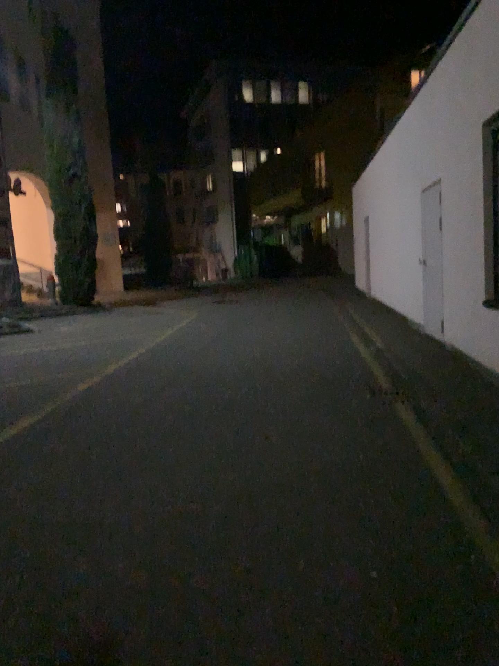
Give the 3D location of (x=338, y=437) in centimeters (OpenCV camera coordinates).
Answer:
(68, 84, 413)

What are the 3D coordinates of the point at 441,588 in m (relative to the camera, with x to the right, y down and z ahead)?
(0.81, 1.10, 2.30)

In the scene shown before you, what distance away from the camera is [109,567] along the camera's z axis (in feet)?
8.23

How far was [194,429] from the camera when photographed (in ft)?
14.5

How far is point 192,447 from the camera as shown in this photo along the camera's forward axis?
3998 millimetres

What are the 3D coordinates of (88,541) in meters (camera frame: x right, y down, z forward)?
(-0.80, 1.08, 2.75)

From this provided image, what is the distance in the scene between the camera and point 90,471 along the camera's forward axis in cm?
362

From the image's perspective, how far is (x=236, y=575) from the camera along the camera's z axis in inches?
95.4

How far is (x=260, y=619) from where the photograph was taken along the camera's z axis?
2.14 metres

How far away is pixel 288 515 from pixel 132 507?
881mm

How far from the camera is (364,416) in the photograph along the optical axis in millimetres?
4594

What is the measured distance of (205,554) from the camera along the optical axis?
2596 millimetres

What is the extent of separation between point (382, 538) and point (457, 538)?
0.37m

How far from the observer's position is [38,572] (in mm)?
2504

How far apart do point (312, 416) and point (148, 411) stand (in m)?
1.49

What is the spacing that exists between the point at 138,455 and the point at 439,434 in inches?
87.6

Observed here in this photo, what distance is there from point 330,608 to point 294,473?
1.31m
